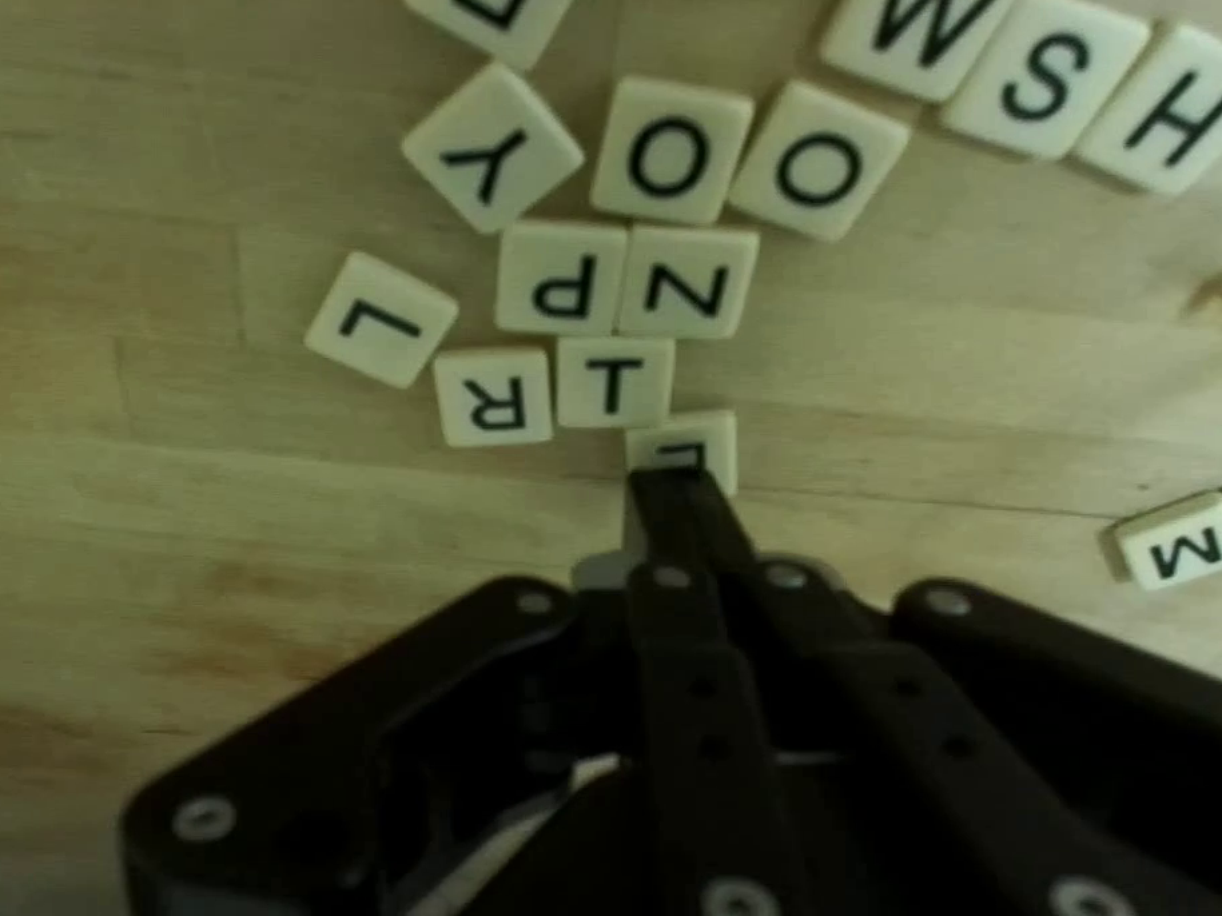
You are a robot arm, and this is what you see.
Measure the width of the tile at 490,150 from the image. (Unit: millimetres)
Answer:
Around 19 mm.
